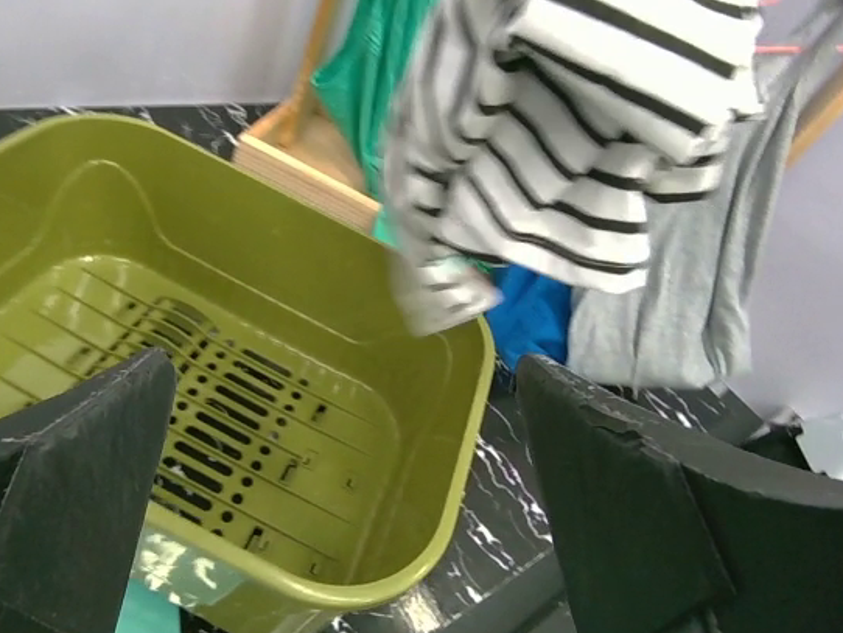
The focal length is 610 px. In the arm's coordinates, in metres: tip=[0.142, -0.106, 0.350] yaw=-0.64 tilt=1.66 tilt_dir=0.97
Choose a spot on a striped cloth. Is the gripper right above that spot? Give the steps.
Striped cloth: at (627, 66)
Where the gripper would land: below the image
Gap right in the image ≈ 0.076 m
Gap up in the image ≈ 0.100 m
Image right, in the arm's axes = (cos(yaw), sin(yaw)) = (cos(-0.64), sin(-0.64)) = (0.802, -0.597)
Image up, in the arm's axes = (-sin(yaw), cos(yaw)) = (0.597, 0.802)
Move = gap right · image right + gap up · image up = 0.076 · (0.802, -0.597) + 0.100 · (0.597, 0.802) = (0.121, 0.035) m
New position = tip + move = (0.142, -0.106) + (0.121, 0.035) = (0.263, -0.071) m
Distance to move = √(0.121² + 0.035²) = 0.126 m
Lined up (within 0.02 m)? 0.126 ≥ 0.02, so no
